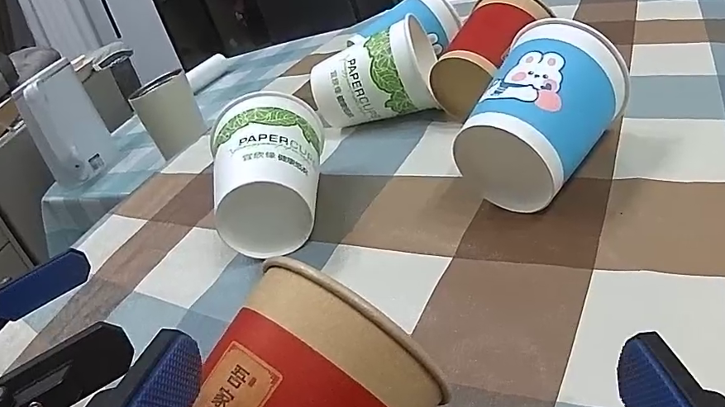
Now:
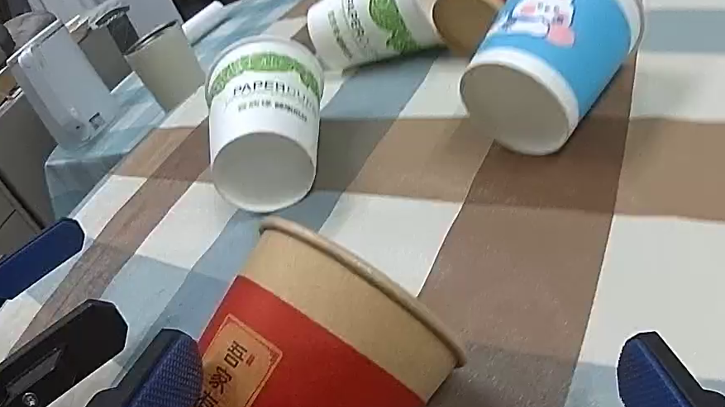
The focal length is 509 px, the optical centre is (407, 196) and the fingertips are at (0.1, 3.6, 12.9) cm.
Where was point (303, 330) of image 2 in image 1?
[302, 357]
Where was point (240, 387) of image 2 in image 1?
[241, 406]
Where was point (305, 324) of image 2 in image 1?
[304, 352]
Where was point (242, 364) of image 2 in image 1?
[244, 385]
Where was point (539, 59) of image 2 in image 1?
[528, 123]
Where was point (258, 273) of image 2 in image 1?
[261, 305]
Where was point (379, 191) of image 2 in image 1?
[372, 244]
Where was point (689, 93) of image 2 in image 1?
[670, 156]
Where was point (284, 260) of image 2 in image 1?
[286, 294]
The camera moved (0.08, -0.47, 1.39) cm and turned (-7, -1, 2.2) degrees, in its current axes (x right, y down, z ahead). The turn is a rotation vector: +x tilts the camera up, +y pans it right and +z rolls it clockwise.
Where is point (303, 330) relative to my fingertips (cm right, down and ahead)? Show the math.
Match in image 1: (302, 357)
Lens distortion: too large to triangulate
Depth by eye ≈ 11.6 cm
Right of the camera ≈ -2.5 cm
Down from the camera ≈ 3.2 cm
From the fingertips = (right, down, depth) - fingertips = (-2.5, 3.2, 11.6) - (0.1, 3.6, 12.9) = (-2.6, -0.4, -1.3) cm
Between the fingers? maybe
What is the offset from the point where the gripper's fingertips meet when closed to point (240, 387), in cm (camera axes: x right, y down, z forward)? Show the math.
Match in image 1: (241, 406)
Lens distortion: too large to triangulate
Depth by eye ≈ 11.3 cm
Right of the camera ≈ -4.1 cm
Down from the camera ≈ 4.7 cm
From the fingertips = (right, down, depth) - fingertips = (-4.1, 4.7, 11.3) - (0.1, 3.6, 12.9) = (-4.2, 1.1, -1.6) cm
Between the fingers? maybe
